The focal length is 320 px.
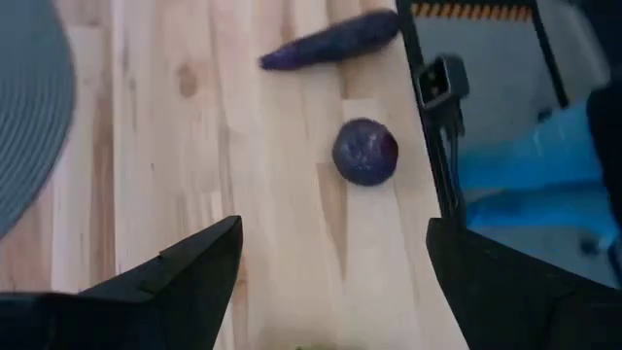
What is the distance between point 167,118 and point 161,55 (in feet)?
0.215

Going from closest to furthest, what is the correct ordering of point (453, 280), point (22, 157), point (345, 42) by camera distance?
point (453, 280) → point (22, 157) → point (345, 42)

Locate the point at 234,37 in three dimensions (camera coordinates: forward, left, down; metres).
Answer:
(0.331, 0.083, -0.148)

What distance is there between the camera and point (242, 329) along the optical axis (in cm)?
26.9

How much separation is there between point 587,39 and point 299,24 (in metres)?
1.911

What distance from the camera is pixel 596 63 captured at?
1556 millimetres

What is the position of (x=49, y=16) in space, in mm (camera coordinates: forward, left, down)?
(286, 243, -149)

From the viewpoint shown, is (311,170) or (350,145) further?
(311,170)

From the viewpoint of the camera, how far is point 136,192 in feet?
0.895

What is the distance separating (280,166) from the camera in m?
0.311

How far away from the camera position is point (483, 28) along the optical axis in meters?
1.527

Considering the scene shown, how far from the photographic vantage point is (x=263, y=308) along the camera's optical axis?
278 mm

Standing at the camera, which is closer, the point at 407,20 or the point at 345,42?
the point at 345,42

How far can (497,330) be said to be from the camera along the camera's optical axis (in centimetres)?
7.4

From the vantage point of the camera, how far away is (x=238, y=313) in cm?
27.2

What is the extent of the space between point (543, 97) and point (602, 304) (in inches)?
73.66

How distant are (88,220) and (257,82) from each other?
0.197 metres

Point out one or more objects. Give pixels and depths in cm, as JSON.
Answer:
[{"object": "aubergine", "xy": [330, 44], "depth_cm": 32.3}, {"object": "round purple fruit", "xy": [365, 152], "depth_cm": 27.9}]
